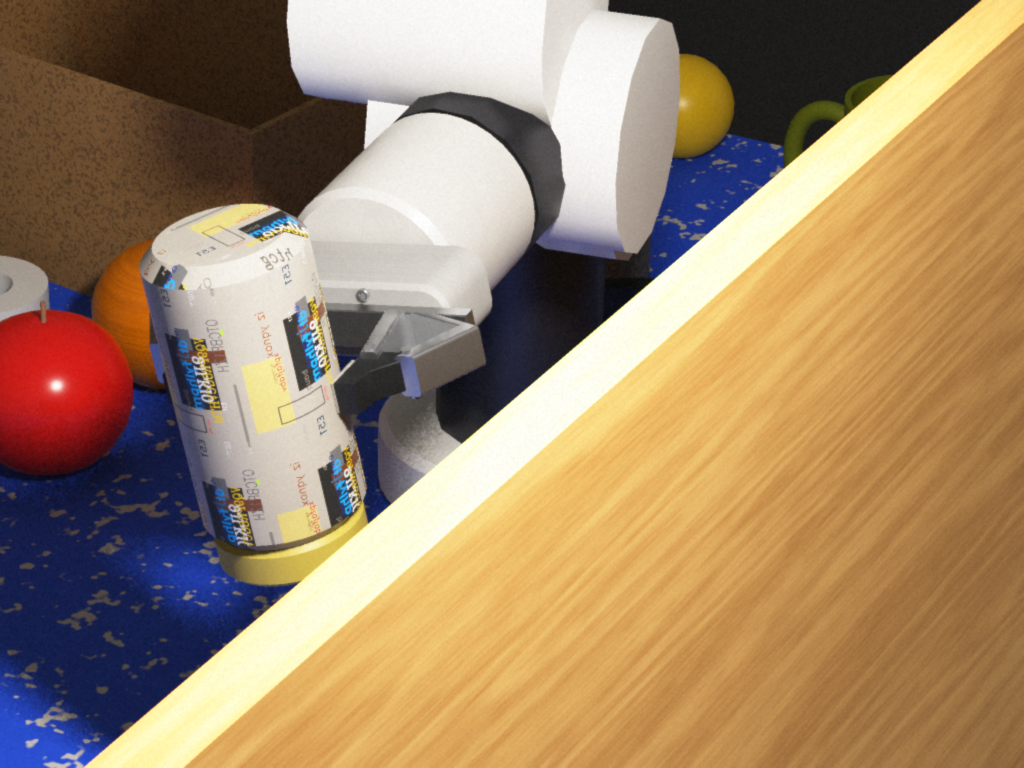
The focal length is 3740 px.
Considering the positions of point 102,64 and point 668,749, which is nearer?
point 668,749

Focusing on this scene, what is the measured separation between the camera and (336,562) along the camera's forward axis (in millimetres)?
961

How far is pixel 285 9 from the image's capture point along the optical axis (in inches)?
78.99

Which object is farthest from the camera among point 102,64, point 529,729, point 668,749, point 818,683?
point 102,64

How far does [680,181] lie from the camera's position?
2022mm

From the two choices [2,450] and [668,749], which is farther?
[2,450]

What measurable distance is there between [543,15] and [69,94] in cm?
45.3

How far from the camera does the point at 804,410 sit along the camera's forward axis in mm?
1189

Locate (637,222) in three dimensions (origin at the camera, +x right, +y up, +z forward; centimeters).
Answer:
(5.1, 6.6, 153.1)

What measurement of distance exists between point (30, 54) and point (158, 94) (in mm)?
74

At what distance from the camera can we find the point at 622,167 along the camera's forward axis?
1492mm

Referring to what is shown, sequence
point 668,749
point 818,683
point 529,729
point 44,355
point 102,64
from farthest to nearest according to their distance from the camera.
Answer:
point 102,64, point 44,355, point 818,683, point 668,749, point 529,729

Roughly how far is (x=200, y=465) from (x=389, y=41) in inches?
8.51

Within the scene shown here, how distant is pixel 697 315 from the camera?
3.578 ft

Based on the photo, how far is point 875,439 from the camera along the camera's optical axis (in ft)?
4.12

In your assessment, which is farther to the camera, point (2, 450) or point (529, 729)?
point (2, 450)

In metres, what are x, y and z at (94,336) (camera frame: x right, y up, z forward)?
(-0.190, 0.022, 1.705)

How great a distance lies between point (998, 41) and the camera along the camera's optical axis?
1.27 metres

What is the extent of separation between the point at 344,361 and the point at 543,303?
21.1 cm

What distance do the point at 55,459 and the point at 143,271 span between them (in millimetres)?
387

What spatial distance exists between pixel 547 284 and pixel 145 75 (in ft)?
1.69

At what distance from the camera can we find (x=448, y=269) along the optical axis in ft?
4.56

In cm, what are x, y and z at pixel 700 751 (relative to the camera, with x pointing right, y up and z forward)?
(5.9, -11.6, 117.9)
